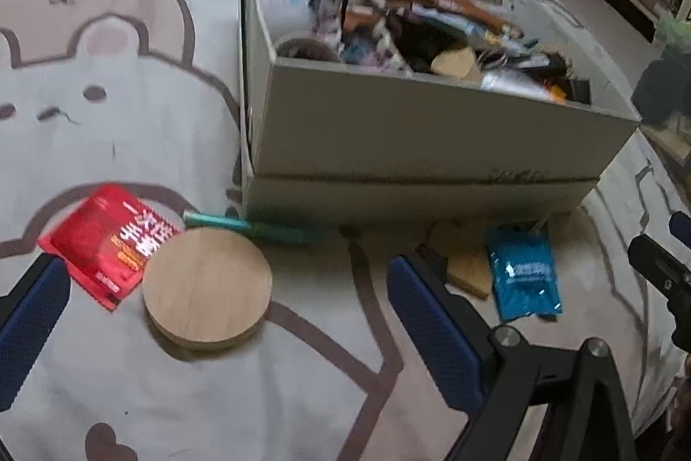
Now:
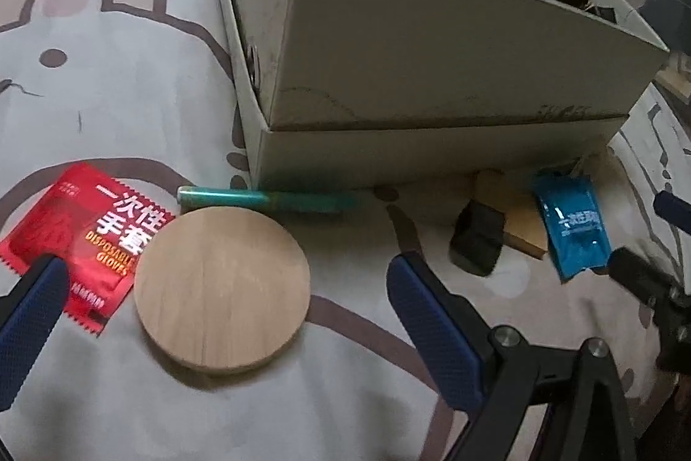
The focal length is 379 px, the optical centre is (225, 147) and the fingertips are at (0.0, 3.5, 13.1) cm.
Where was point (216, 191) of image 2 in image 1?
[212, 216]
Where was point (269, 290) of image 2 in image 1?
[240, 293]
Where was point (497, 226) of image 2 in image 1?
[441, 268]
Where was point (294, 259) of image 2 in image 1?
[263, 273]
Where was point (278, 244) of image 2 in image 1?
[253, 261]
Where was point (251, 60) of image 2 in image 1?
[248, 120]
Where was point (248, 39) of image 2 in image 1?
[249, 102]
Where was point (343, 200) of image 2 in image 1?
[310, 234]
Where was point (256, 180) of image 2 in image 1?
[244, 211]
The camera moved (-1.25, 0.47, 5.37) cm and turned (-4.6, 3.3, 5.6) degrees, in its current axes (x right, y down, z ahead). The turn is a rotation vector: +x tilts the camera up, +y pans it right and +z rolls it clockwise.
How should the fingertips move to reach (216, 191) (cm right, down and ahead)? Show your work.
Match in image 1: (212, 216)
Lens distortion: small
Corrected for the turn = (212, 216) rotated by (4.6, -3.3, -5.6) degrees = (196, 187)
Parallax in x = 196 - 216 = -20 px
Pixels from centre = 196 - 225 = -29 px
Depth = (focal length × move right - pixels from centre × move ahead) / parallax = (379 × (-1.25) - (-29) × 5.37) / (-20) = (-473.75 - (-155.73)) / (-20) = -318.02 / (-20) = 15.9 cm
Right of the camera = (x - centre x) × depth / focal length = (216 - 225) × 15.9 / 379 = -0.4 cm
Down from the camera = (y - centre y) × depth / focal length = (191 - 147) × 15.9 / 379 = 1.8 cm
Offset = (right, down, depth) - fingertips = (-0.4, 1.8, 15.9) - (0.0, 3.5, 13.1) = (-0.4, -1.7, 2.8) cm
Between the fingers? no
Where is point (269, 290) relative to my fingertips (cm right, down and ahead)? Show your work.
Match in image 1: (240, 293)
Lens distortion: small
Corrected for the turn = (240, 293) rotated by (4.6, -3.3, -5.6) degrees = (230, 258)
Parallax in x = 230 - 269 = -39 px
Pixels from centre = 230 - 225 = 5 px
Depth = (focal length × move right - pixels from centre × move ahead) / parallax = (379 × (-1.25) - 5 × 5.37) / (-39) = (-473.75 - 26.85) / (-39) = -500.6 / (-39) = 12.8 cm
Right of the camera ≈ 1.6 cm
Down from the camera ≈ 5.1 cm
Offset = (right, down, depth) - fingertips = (1.6, 5.1, 12.8) - (0.0, 3.5, 13.1) = (1.6, 1.6, -0.3) cm
Between the fingers? maybe
